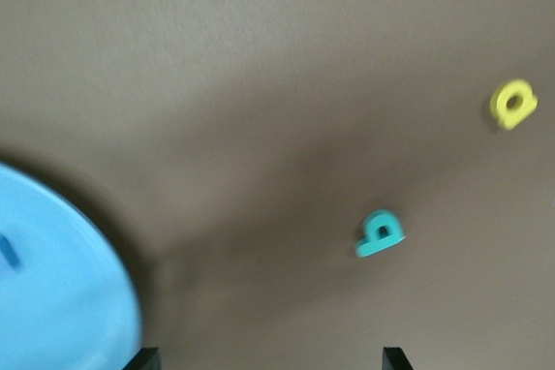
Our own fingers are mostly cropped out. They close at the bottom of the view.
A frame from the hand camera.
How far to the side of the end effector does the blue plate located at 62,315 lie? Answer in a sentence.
The side offset from the fingertips to the blue plate located at 62,315 works out to 13.9 cm left.
